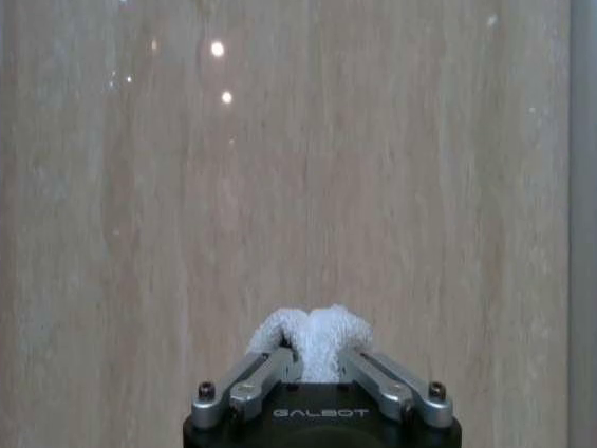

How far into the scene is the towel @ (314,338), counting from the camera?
17.6 cm or so.

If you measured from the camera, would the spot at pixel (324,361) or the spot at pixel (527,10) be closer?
The spot at pixel (324,361), by the look of it.

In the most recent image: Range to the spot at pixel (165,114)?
Estimated at 29.0 cm.

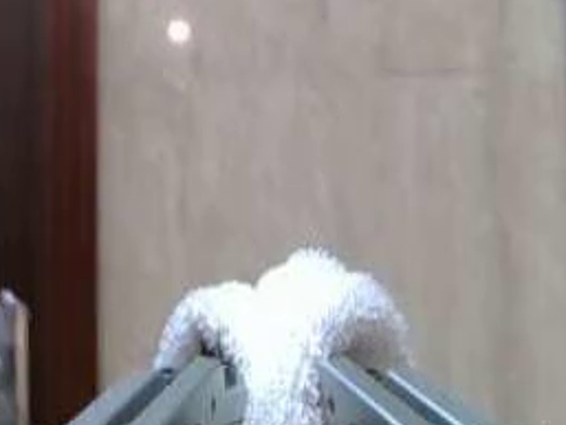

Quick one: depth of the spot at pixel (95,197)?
It's roughly 72.9 cm from the lens.

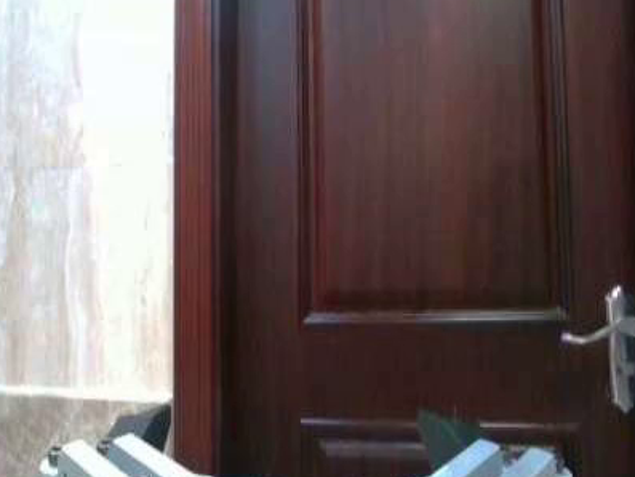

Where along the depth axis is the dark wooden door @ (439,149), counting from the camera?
I'd estimate 94.1 cm.

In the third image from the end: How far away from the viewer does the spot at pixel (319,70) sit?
31.2 cm from the camera.

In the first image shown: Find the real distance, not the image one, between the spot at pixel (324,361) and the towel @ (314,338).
Straight line: 1.0 cm.

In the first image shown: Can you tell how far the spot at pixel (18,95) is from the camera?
The depth is 27.2 cm.

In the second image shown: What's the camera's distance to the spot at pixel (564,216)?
The depth is 80.1 cm.

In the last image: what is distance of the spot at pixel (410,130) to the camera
94.7 cm or so.

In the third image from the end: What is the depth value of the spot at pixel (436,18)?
That's 33.1 cm.

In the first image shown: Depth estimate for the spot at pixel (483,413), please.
32.9 cm or so.

